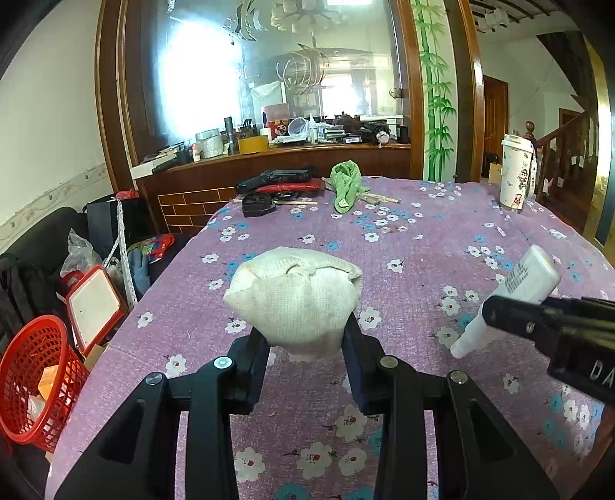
### Need depth of the point at (193, 142) from the camera. Reply in plain English.
From where the picture was taken, the point at (193, 142) is about 31.6 in away.

### Need depth of the point at (261, 370) from the camera. Reply in plain English.
The camera depth at the point at (261, 370) is 3.4 in.

### what's the real distance the point at (138, 277) to the point at (182, 395)
Reply in plain English.
A straight line from the point at (138, 277) to the point at (182, 395) would be 34.0 in long.

